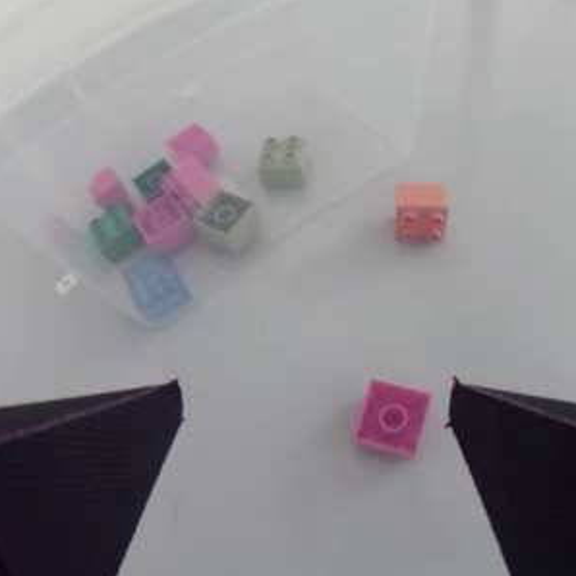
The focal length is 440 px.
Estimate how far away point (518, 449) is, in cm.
7.3
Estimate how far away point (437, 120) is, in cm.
32.9
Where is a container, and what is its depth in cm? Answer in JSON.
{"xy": [269, 51], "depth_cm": 16.0}
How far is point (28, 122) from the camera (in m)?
0.111
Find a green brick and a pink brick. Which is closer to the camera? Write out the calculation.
Green brick: at (283, 155), depth ≈ 22.6 cm
Pink brick: at (391, 418), depth ≈ 20.1 cm
Comparison: 20.1 < 22.6
Answer: pink brick
